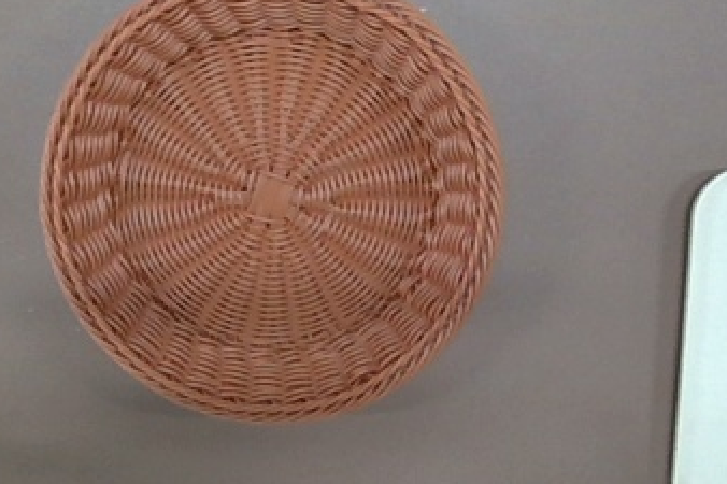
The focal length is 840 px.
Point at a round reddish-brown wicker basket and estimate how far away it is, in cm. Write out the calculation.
Location: (274, 164)
Edges: (47, 228), (497, 153)
Span in pixels = √((497 - 47)² + (228 - 153)²) = 456 px
Actual span ≈ 28.7 cm
Depth = focal length · actual span / span in pixels = 840 · 28.7 / 456 = 52.9 cm
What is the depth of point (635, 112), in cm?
56.9
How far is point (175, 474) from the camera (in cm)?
63.1
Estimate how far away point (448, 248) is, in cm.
55.5
